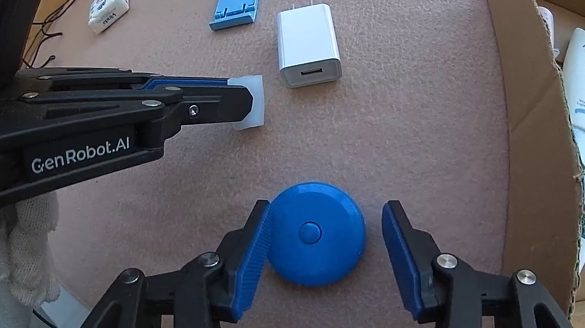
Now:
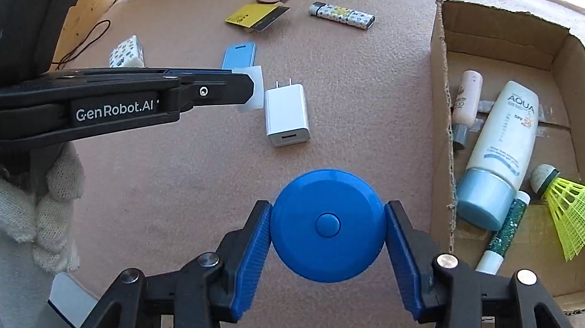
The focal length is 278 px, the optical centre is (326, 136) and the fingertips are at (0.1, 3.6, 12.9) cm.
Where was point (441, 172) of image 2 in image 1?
[537, 128]
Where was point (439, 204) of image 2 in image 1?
[535, 170]
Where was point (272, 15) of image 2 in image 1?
out of view
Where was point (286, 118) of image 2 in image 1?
[307, 50]
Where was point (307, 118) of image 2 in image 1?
[337, 47]
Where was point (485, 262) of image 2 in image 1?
[580, 249]
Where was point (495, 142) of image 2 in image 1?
[583, 95]
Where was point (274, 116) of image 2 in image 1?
[290, 43]
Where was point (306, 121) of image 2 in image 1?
[337, 51]
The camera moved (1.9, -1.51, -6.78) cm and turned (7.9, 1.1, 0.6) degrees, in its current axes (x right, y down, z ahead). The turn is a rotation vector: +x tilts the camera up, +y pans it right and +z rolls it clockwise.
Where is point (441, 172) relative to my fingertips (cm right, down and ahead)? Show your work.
In image 1: (537, 128)
Lens distortion: too large to triangulate
Depth ≈ 16.6 cm
Right of the camera ≈ 7.4 cm
Down from the camera ≈ 2.4 cm
Offset = (right, down, depth) - fingertips = (7.4, 2.4, 16.6) - (0.1, 3.6, 12.9) = (7.3, -1.2, 3.7) cm
Between the fingers? no
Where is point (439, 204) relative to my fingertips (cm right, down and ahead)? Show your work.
In image 1: (535, 170)
Lens distortion: too large to triangulate
Depth ≈ 16.4 cm
Right of the camera ≈ 7.2 cm
Down from the camera ≈ 4.4 cm
Offset = (right, down, depth) - fingertips = (7.2, 4.4, 16.4) - (0.1, 3.6, 12.9) = (7.1, 0.8, 3.5) cm
Between the fingers? no
